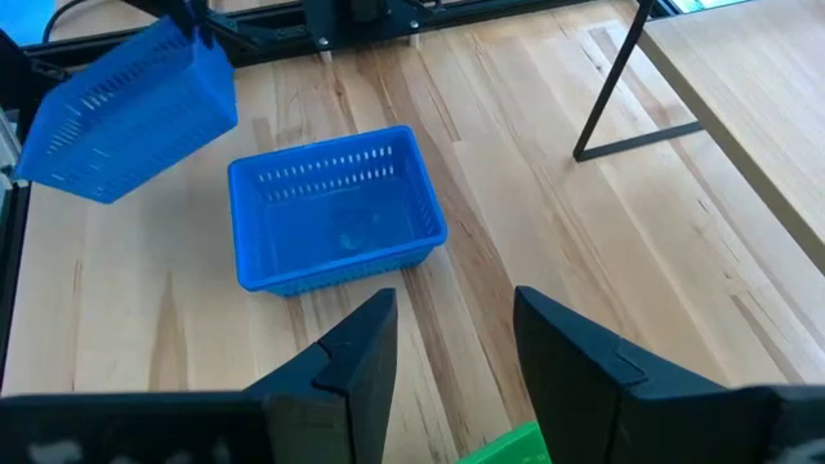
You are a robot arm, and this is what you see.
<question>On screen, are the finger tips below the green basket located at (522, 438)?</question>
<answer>No</answer>
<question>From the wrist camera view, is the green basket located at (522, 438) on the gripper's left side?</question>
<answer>No</answer>
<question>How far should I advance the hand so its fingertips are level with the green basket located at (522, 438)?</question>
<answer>9.3 cm</answer>
